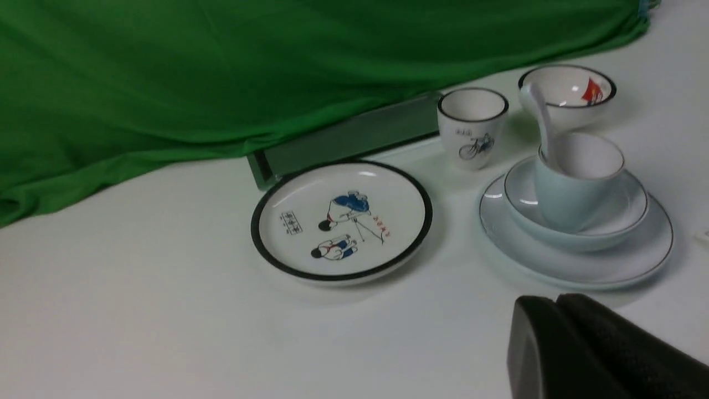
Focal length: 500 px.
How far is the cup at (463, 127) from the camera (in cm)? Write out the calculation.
Physical span: about 8.9 cm
Opposite edges: (451, 160), (480, 88)
Span in the image = sqrt((480 - 451)^2 + (160 - 88)^2) = 78 px
Distance from the camera = focal length * physical span / span in the image = 500 * 8.9 / 78 = 57.1 cm
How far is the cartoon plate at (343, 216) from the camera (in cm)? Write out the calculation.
Physical span: about 18.4 cm
Opposite edges: (254, 241), (431, 206)
Span in the image = sqrt((431 - 254)^2 + (241 - 206)^2) = 180 px
Distance from the camera = focal length * physical span / span in the image = 500 * 18.4 / 180 = 51.1 cm
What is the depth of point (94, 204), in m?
0.611
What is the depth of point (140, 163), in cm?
64.6
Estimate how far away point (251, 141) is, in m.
0.662
